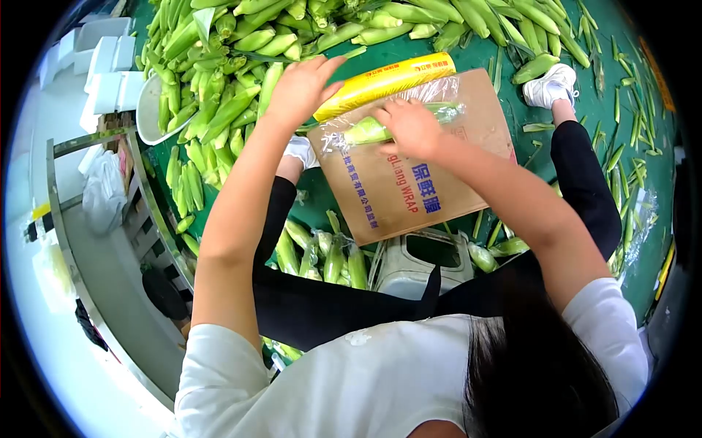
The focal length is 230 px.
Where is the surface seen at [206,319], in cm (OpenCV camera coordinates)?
(-15.9, 11.8, 19.7)

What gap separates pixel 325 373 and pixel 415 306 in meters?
0.23

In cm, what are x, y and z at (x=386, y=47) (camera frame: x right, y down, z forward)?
(11.8, -51.2, 53.5)

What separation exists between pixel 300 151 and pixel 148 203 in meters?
0.91

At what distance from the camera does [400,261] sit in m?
0.50

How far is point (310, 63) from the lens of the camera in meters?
0.28

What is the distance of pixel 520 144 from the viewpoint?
53.1 centimetres

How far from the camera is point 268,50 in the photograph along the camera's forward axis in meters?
0.47

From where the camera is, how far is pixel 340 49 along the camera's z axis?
563mm

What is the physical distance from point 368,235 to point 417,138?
0.27 metres

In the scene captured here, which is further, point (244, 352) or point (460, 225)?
point (460, 225)

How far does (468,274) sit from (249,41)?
820 millimetres

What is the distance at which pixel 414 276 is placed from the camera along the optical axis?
1.494 ft

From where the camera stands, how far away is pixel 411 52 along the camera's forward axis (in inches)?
21.06

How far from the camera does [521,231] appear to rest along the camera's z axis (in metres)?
0.23

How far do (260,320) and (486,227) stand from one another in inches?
27.10

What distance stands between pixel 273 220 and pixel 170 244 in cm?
82.2

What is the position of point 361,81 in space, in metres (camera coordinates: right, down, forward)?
(0.036, -0.348, 0.511)

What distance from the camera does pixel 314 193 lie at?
0.74 meters
